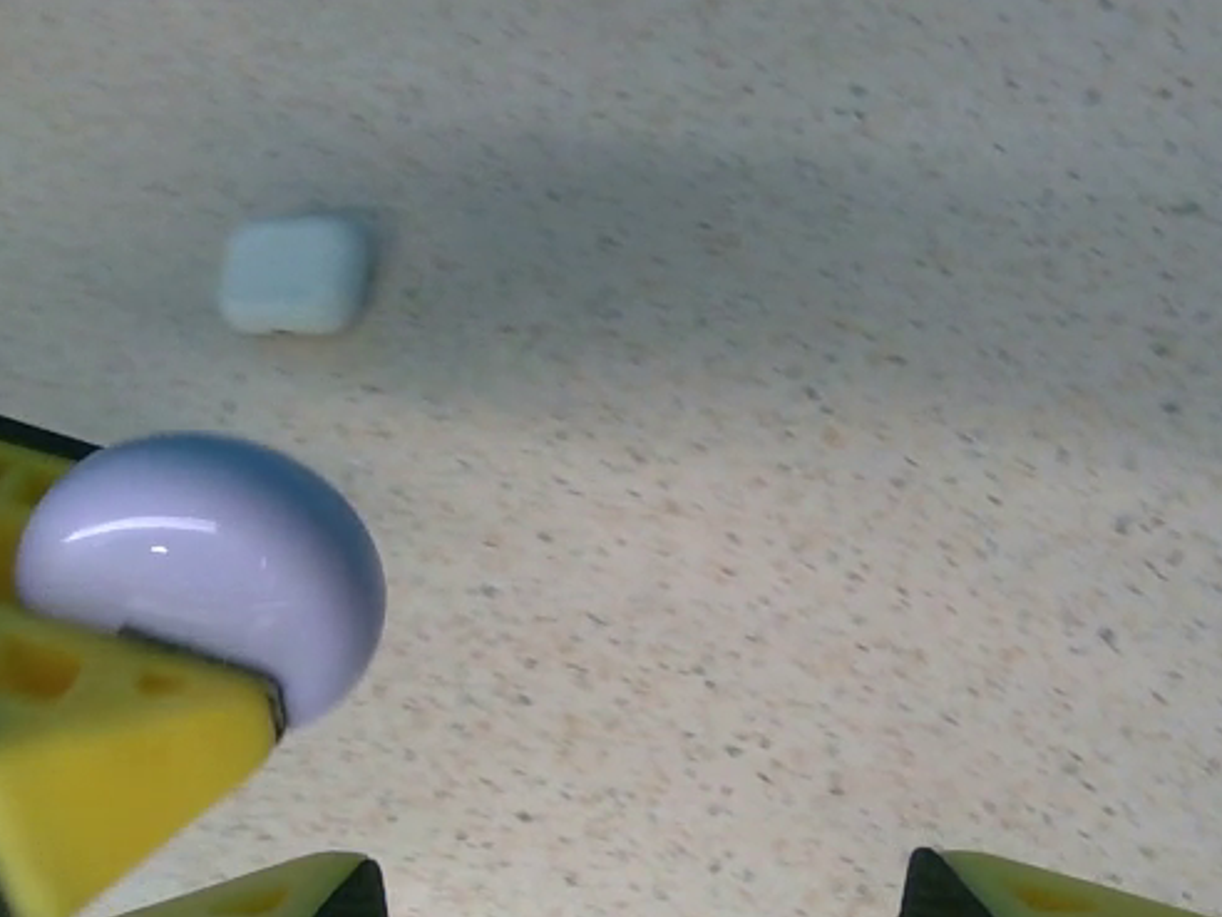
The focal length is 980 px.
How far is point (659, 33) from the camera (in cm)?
34.9
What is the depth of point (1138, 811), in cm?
25.8
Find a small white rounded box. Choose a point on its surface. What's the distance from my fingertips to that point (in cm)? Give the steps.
Where the fingertips would meet: pixel (644, 900), depth ≈ 9.3 cm
Small white rounded box: pixel (296, 274), depth ≈ 35.3 cm
Forward = object depth − fingertip depth = 35.3 − 9.3 = 26.0 cm
Right of the fingertips ≈ -12.3 cm
Down from the fingertips ≈ -13.1 cm
Total distance = √(forward² + right² + down²) = √(26.0² + (-12.3)² + (-13.1)²) = 31.6 cm
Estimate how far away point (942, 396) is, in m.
0.295
